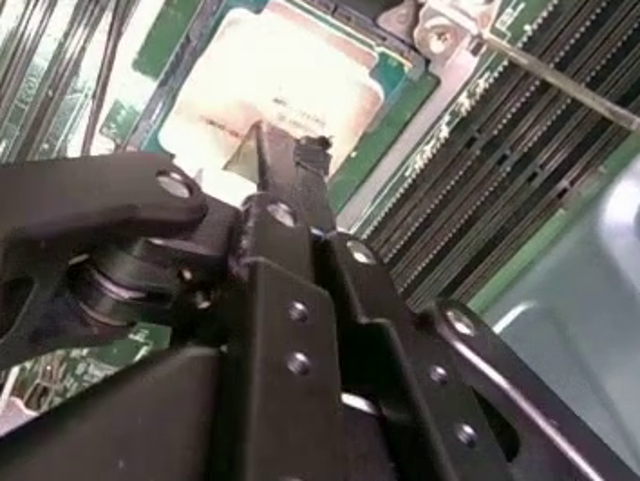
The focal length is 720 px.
is the spot at pixel column 11, row 471 nearer to camera compared to the spot at pixel column 225, row 234
Yes.

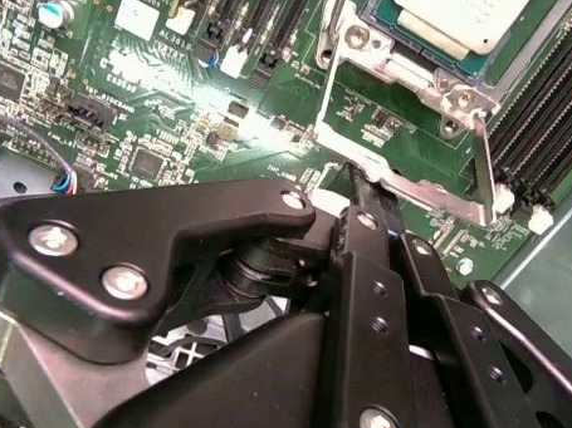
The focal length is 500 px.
is the spot at pixel column 198, row 372 nearer to camera compared to the spot at pixel column 231, row 212
Yes.

